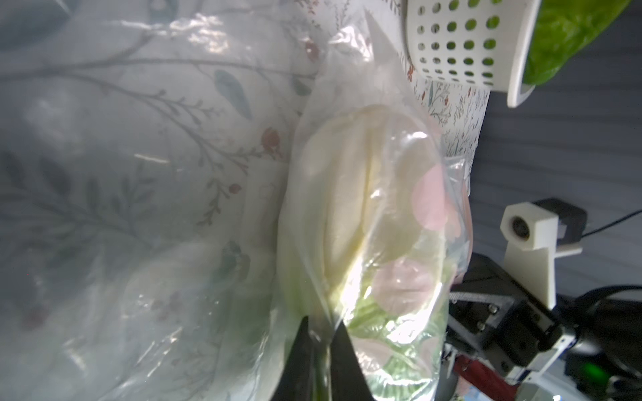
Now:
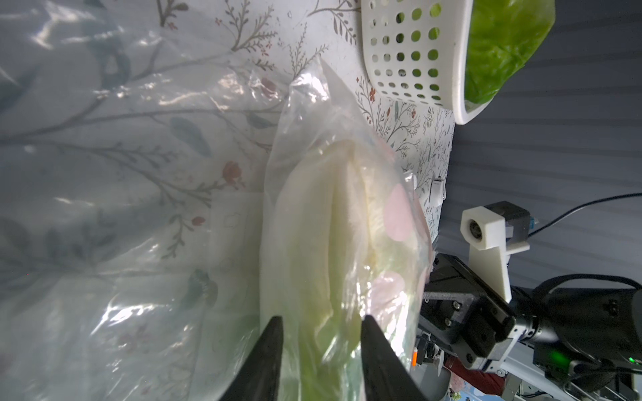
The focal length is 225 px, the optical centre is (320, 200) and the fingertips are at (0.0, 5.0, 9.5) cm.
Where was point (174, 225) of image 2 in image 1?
[211, 189]
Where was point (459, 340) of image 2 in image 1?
[492, 346]
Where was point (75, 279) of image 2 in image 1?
[113, 236]
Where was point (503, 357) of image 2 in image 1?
[543, 368]
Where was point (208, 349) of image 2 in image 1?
[236, 326]
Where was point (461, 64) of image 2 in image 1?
[529, 30]
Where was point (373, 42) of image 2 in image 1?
[421, 12]
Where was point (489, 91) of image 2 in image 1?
[548, 69]
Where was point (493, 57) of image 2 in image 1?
[557, 31]
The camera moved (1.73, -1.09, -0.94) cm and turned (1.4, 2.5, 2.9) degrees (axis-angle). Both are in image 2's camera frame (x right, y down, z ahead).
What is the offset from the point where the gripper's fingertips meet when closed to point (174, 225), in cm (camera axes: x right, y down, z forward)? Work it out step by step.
In image 1: (211, 189)
Lens distortion: small, but non-square pixels can throw off triangulation
Depth ≈ 11.0 cm
Right of the camera = (x - centre x) × depth / focal length = (174 - 320) × 11.0 / 225 = -7.1 cm
Down from the camera = (y - centre y) × depth / focal length = (225 - 200) × 11.0 / 225 = 1.2 cm
From the fingertips = (right, down, depth) - fingertips = (-7.1, 1.2, 11.0) - (0.0, 5.0, 9.5) = (-7.1, -3.8, 1.5) cm
Between the fingers? no
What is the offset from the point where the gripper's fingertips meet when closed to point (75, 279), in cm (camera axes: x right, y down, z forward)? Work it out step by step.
In image 1: (113, 236)
Lens distortion: small
Without the rotation = (113, 236) rotated by (-1.4, -2.5, -2.9) degrees = (95, 255)
Parallax in y = 255 - 279 = -24 px
Pixels from centre = 255 - 200 = 55 px
Depth = (focal length × move down - pixels from centre × move ahead) / parallax = (225 × (-1.09) - 55 × (-0.94)) / (-24) = (-245.25 - (-51.7)) / (-24) = -193.55 / (-24) = 8.1 cm
Right of the camera = (x - centre x) × depth / focal length = (75 - 320) × 8.1 / 225 = -8.8 cm
Down from the camera = (y - centre y) × depth / focal length = (279 - 200) × 8.1 / 225 = 2.8 cm
From the fingertips = (right, down, depth) - fingertips = (-8.8, 2.8, 8.1) - (0.0, 5.0, 9.5) = (-8.8, -2.2, -1.4) cm
Between the fingers? no
